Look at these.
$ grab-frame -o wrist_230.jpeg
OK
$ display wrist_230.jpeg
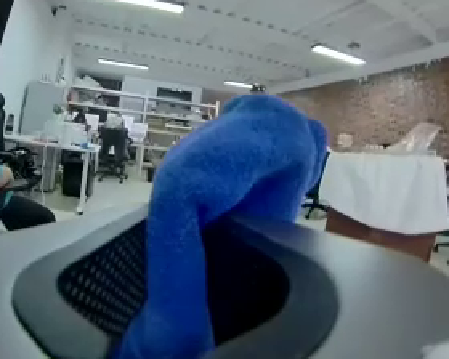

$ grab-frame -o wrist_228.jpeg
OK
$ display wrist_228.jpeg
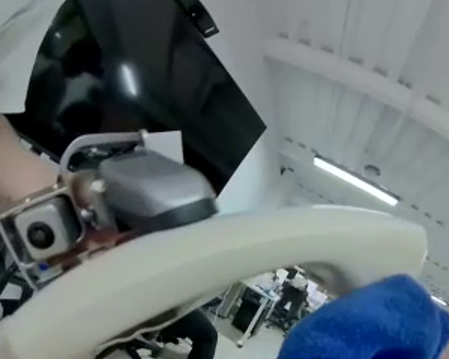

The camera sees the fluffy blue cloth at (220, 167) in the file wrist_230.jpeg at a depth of 0.09 meters.
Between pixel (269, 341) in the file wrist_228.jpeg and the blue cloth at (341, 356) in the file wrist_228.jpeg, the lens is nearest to the blue cloth at (341, 356) in the file wrist_228.jpeg.
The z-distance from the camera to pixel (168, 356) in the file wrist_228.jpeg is 1.54 meters.
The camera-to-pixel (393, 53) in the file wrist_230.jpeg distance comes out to 3.60 meters.
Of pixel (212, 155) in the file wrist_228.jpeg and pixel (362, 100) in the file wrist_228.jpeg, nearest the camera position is pixel (212, 155) in the file wrist_228.jpeg.
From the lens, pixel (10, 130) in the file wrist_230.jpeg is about 2.21 meters away.
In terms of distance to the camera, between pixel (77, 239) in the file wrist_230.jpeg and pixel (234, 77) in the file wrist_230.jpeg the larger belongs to pixel (234, 77) in the file wrist_230.jpeg.
